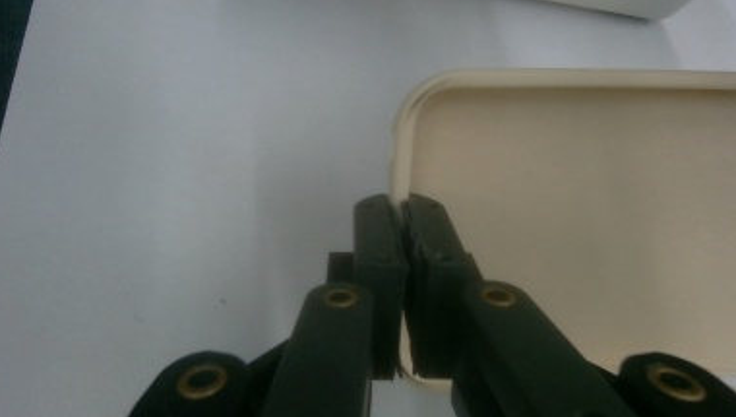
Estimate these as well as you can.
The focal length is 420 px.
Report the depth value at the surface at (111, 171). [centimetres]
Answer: 16.1
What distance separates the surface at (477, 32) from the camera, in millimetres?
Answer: 246
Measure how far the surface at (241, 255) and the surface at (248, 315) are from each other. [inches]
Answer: 0.9
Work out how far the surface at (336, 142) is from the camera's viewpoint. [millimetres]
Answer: 193
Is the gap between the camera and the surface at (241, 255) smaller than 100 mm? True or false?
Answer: False
